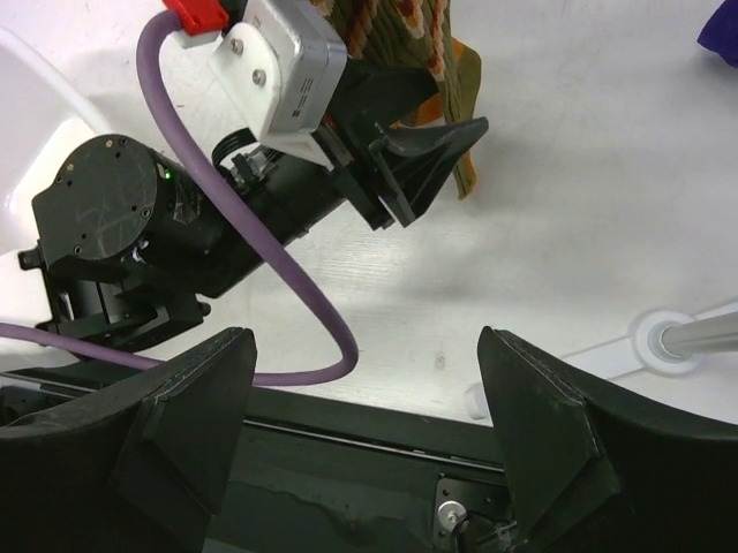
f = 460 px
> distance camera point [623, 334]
Around 16.6 in.
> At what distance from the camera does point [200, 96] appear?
Approximately 23.5 in.
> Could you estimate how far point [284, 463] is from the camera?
Maybe 19.8 in.
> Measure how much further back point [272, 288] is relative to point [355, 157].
Around 11.8 in deeper.
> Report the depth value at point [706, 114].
Approximately 16.8 in.
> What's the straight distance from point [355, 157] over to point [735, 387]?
It's about 15.7 in.
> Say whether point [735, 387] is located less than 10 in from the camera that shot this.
Nope.
